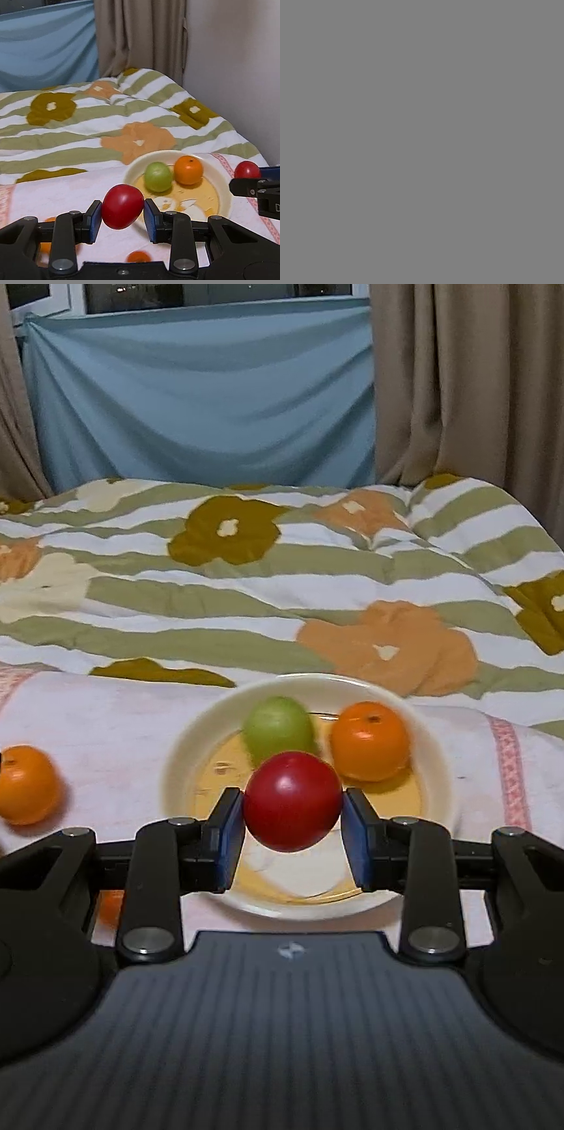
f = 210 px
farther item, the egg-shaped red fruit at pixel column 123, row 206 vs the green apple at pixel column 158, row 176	The green apple
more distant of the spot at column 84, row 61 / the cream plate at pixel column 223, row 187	The spot at column 84, row 61
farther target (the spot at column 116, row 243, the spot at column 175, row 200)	The spot at column 175, row 200
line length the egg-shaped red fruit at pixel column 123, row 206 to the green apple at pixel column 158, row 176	8.3 in
